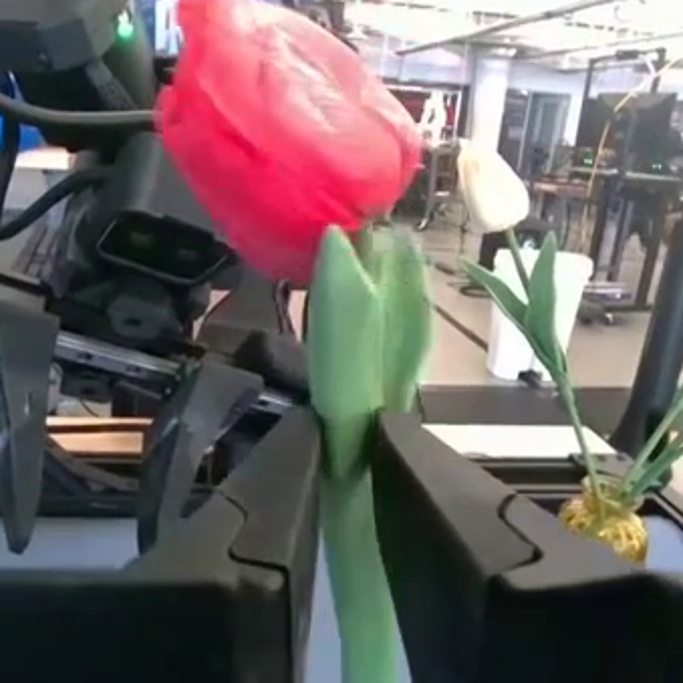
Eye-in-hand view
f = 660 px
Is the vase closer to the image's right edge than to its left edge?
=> yes
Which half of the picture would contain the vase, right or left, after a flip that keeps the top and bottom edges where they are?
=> left
